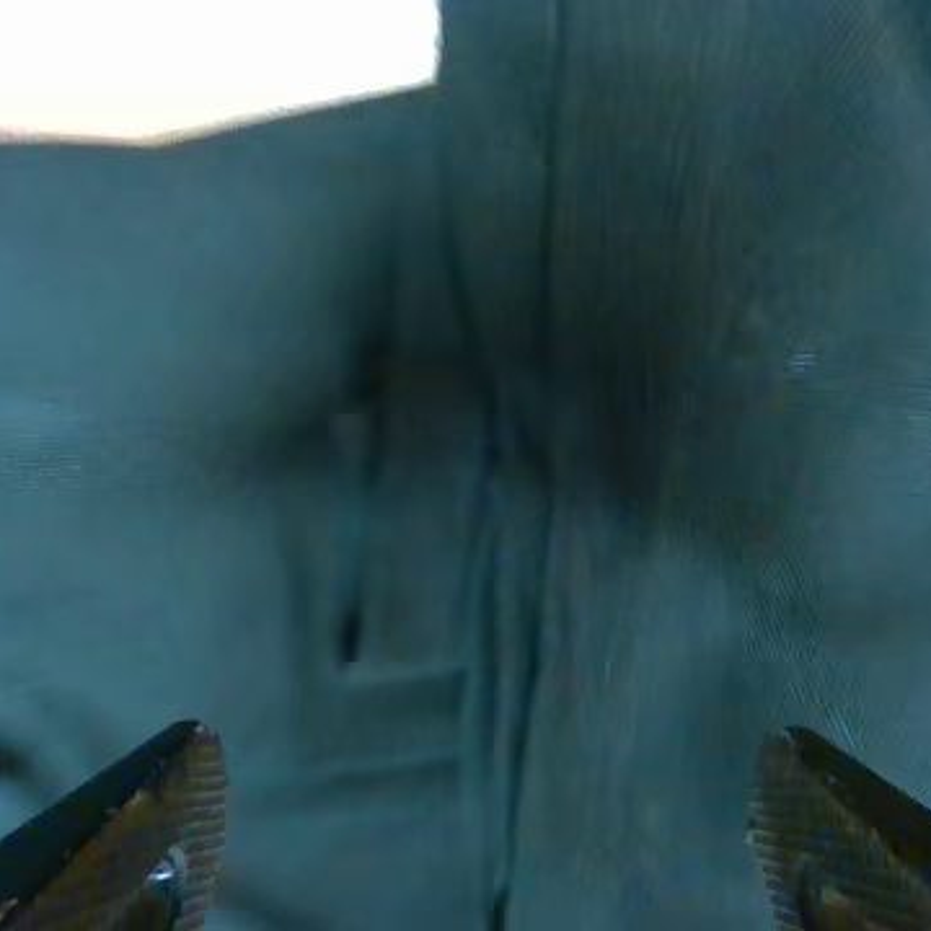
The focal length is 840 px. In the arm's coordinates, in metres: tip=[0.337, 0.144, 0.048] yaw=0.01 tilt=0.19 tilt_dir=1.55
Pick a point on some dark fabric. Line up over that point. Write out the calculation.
Dark fabric: pixel (753, 389)
Going straight down, the gripper lands at: (485, 596)
Error right in the image ≈ 0.043 m
Error up in the image ≈ 0.036 m
Image right, in the arm's axes = (cos(yaw), sin(yaw)) = (cos(0.01), sin(0.01)) = (1.000, 0.010)
Image up, in the arm's axes = (-sin(yaw), cos(yaw)) = (-0.010, 1.000)
Move = error right × image right + error up × image up = 0.043 × (1.000, 0.010) + 0.036 × (-0.010, 1.000) = (0.043, 0.036) m
New position = tip + move = (0.337, 0.144) + (0.043, 0.036) = (0.380, 0.180) m
Distance to move = √(0.043² + 0.036²) = 0.056 m
Lined up before the move (within 0.02 m)? 0.056 ≥ 0.02, so no
